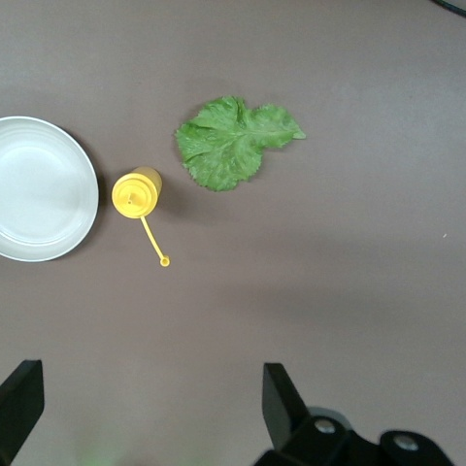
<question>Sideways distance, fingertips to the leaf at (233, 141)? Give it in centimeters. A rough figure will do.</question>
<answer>8 centimeters to the right</answer>
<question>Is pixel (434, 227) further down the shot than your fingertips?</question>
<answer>no</answer>
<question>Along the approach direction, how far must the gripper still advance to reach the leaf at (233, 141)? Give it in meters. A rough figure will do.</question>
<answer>approximately 0.36 meters</answer>
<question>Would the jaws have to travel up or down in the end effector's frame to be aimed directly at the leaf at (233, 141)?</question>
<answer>up</answer>
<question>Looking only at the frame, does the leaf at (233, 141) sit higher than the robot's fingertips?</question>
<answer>yes</answer>
